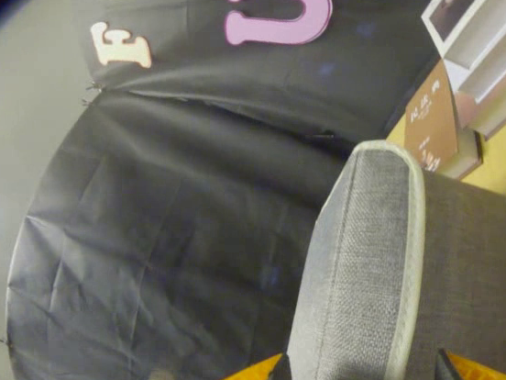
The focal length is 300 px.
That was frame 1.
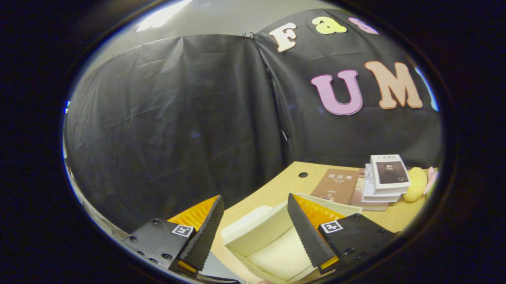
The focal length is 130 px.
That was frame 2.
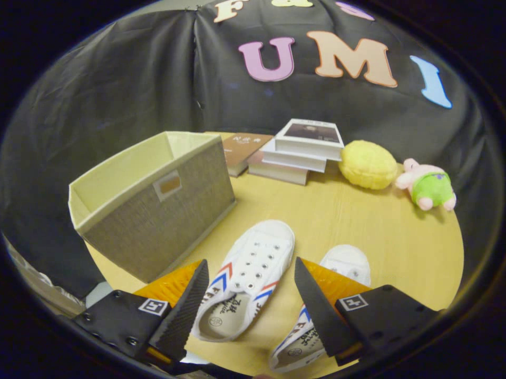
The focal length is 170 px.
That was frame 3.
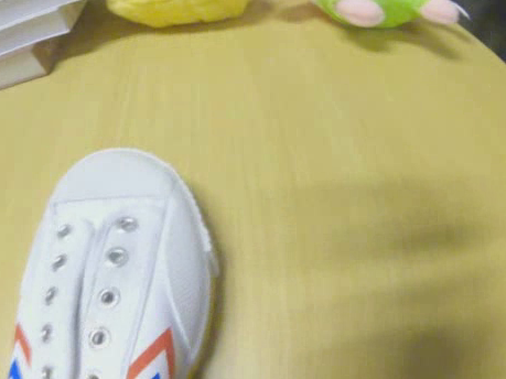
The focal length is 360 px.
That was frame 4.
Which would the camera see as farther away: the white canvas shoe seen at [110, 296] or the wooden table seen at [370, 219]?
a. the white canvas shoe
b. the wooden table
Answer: b.
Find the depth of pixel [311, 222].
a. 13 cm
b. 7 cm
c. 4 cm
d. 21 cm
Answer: d.
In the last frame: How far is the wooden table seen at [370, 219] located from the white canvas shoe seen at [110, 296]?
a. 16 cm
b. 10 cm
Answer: a.
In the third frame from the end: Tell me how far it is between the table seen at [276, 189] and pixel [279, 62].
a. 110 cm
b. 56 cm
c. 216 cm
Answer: a.
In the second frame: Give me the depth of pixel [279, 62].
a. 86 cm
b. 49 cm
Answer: a.
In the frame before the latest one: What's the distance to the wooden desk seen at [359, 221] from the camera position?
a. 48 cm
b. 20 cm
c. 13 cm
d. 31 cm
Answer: d.
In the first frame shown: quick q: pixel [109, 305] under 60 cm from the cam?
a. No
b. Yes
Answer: a.
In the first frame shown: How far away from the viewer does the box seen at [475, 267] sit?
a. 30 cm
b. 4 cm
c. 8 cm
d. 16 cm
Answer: d.
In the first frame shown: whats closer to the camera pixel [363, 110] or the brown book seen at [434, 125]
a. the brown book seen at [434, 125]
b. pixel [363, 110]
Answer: a.
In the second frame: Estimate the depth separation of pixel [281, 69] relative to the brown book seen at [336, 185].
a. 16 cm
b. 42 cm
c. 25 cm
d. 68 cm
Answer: b.
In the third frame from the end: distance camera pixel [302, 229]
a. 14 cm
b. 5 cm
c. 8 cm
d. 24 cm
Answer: c.
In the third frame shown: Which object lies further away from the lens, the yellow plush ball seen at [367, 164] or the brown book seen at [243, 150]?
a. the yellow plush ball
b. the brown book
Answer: b.
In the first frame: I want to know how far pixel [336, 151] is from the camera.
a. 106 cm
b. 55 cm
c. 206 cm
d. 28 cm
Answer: a.
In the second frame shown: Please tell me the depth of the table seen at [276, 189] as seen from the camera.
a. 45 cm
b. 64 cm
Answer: b.
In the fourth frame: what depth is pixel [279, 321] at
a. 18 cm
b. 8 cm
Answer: a.
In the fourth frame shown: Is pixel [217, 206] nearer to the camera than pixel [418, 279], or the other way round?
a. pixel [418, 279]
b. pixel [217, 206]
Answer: a.
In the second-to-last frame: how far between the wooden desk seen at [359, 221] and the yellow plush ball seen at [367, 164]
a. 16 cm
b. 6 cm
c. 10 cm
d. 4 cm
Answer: a.
